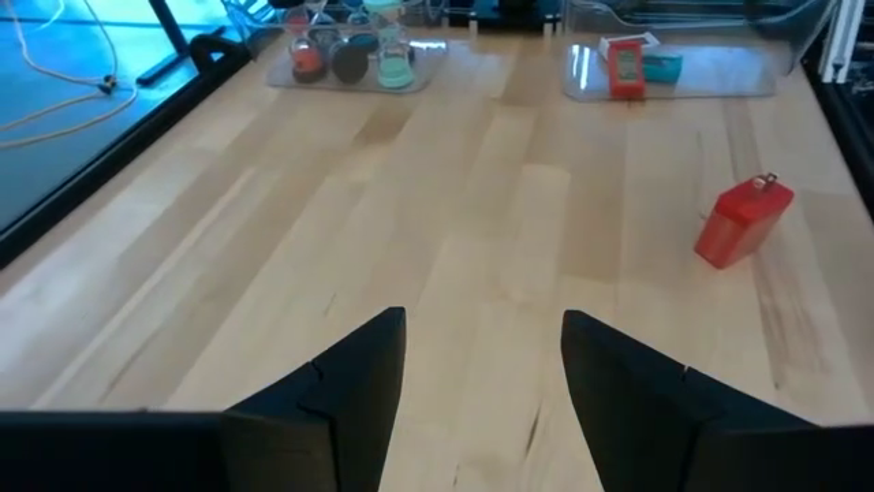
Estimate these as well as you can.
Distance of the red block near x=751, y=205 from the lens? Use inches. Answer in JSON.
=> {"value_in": 11.7}
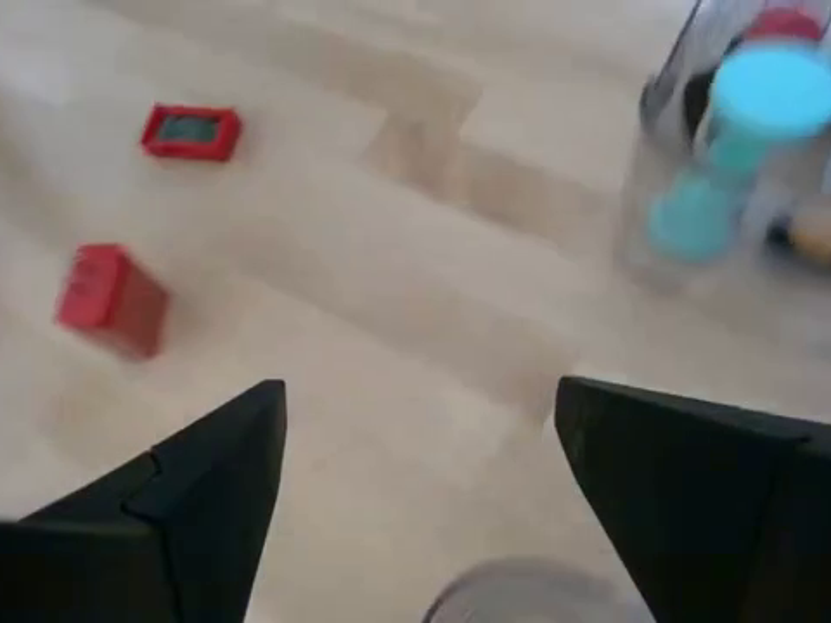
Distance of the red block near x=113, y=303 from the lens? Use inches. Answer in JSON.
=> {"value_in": 11.4}
